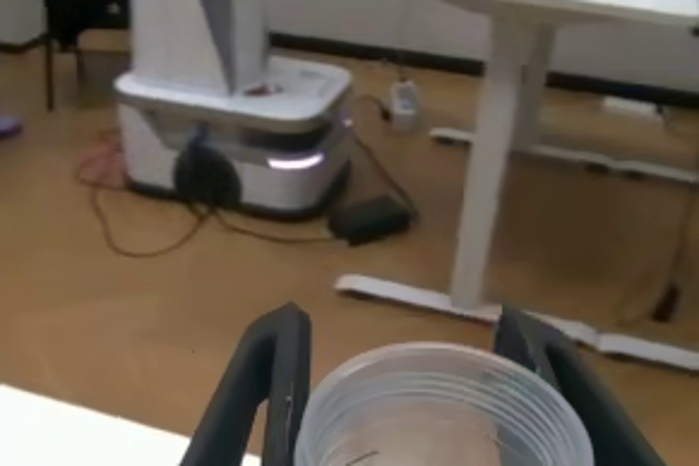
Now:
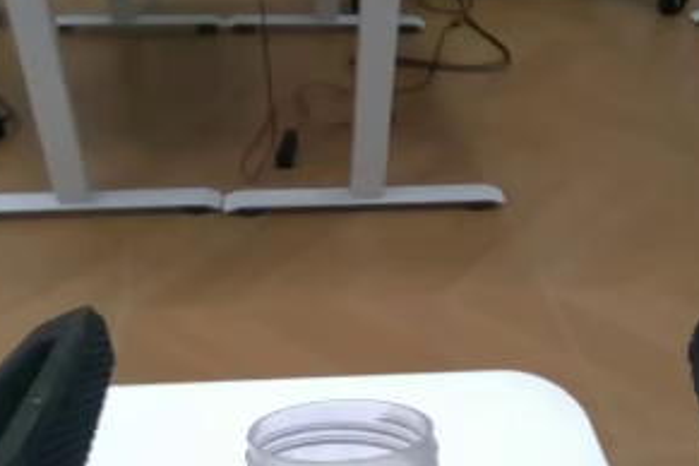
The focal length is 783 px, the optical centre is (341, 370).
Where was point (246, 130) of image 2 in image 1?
[627, 276]
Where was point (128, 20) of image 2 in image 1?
[526, 147]
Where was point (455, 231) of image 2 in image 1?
out of view
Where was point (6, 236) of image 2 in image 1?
[397, 323]
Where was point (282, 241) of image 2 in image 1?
[649, 394]
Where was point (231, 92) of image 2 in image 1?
[616, 235]
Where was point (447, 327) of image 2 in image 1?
out of view
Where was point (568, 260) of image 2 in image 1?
out of view
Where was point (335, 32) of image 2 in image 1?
out of view
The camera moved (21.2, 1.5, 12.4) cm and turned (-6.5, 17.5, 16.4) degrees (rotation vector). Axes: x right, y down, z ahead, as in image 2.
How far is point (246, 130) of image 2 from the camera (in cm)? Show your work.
Same point in image 1: (627, 276)
Lens distortion: small
Without the rotation = (627, 276) rotated by (6.5, -17.5, -16.4) degrees = (334, 151)
Disparity in x = 334 - 246 = 88 px
Pixels from centre = 334 - 341 = -7 px
Depth = (focal length × move right - pixels from centre × move ahead) / disparity = (783 × 21.2 - (-7) × 12.4) / 88 = (16599.6 - (-86.8)) / 88 = 16686.4 / 88 = 189.6 cm
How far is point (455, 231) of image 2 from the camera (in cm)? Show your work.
Same point in image 1: out of view, so can't triangulate
Depth by eye ≈ 160.3 cm
